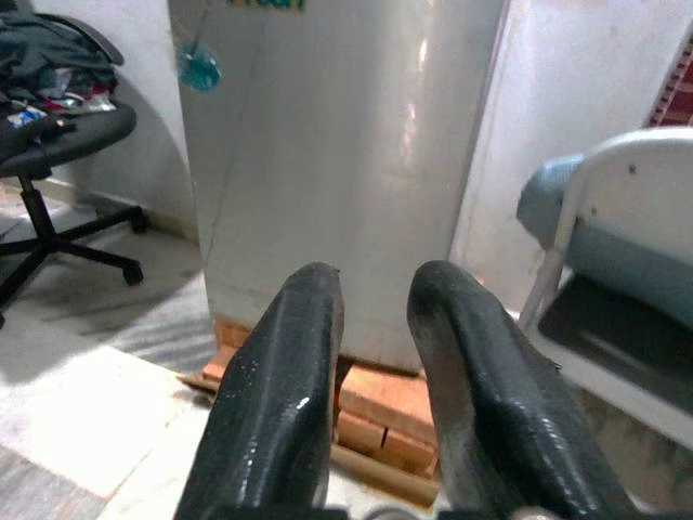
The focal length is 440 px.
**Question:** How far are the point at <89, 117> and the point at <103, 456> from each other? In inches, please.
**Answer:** 31.8 inches

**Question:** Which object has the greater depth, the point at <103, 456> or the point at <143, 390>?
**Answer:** the point at <143, 390>

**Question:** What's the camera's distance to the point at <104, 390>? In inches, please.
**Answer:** 39.5 inches

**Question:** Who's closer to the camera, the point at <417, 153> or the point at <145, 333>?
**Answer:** the point at <417, 153>

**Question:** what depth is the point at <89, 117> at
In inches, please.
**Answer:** 43.7 inches

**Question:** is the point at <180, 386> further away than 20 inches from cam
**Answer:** yes

